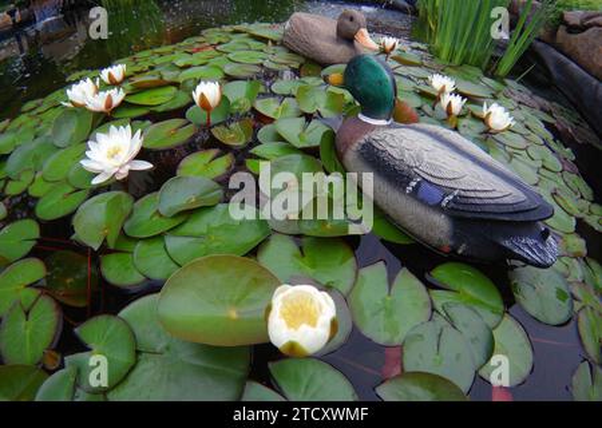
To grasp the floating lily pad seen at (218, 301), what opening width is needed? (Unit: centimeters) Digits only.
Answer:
10.0
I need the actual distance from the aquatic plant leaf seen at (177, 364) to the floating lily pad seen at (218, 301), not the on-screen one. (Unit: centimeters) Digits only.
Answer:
7.9
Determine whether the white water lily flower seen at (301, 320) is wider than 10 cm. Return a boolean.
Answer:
false
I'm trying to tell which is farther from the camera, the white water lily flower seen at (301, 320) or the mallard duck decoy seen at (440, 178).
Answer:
mallard duck decoy
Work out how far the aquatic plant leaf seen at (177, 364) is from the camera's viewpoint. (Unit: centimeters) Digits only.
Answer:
46.3
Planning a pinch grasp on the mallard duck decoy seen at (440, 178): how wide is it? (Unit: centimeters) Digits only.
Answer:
13.9
